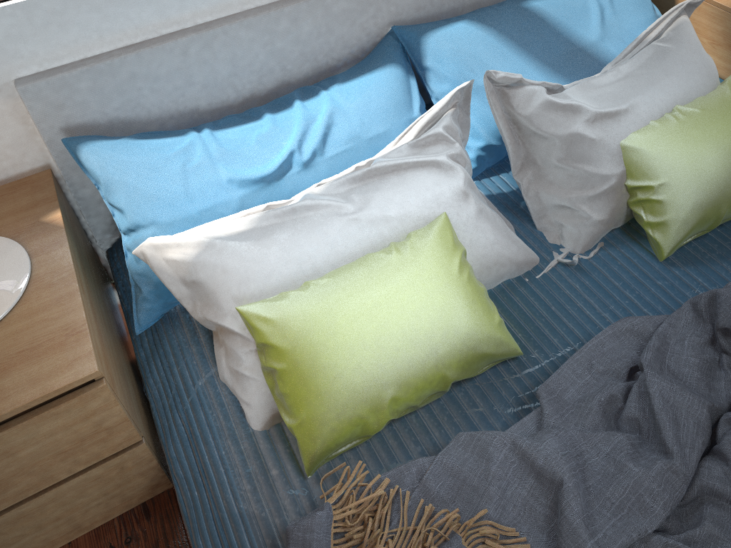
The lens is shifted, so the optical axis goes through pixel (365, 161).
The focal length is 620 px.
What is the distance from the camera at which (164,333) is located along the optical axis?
4.55ft

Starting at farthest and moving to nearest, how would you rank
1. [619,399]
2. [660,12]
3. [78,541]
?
[660,12]
[78,541]
[619,399]

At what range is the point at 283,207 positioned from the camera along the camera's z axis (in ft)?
4.26

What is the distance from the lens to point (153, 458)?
1.28 m

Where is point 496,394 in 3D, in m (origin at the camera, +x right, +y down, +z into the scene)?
(0.25, 0.45, 1.20)

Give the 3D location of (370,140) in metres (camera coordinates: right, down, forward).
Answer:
(0.01, -0.05, 1.50)

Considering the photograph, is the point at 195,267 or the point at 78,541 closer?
the point at 195,267

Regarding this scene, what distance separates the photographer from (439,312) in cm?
116

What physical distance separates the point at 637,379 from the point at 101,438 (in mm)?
988

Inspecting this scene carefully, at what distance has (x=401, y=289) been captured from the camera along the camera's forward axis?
1.17 meters

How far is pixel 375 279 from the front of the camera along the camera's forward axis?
1.18 meters

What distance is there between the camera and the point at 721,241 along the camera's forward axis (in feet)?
4.75

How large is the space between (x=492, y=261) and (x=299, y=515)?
62 centimetres

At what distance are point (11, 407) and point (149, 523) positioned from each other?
1.71 ft

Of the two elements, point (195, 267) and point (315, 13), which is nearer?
point (195, 267)

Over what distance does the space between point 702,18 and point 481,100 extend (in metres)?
0.83

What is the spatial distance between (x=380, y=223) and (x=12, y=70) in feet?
2.77

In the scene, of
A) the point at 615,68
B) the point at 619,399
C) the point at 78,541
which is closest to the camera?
the point at 619,399

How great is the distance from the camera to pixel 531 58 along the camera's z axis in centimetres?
169

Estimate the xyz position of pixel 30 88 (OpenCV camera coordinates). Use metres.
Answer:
(-0.71, -0.16, 1.33)

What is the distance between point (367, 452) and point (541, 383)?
0.36 meters

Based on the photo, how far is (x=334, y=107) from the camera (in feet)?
4.91

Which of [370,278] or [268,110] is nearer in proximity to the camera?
[370,278]
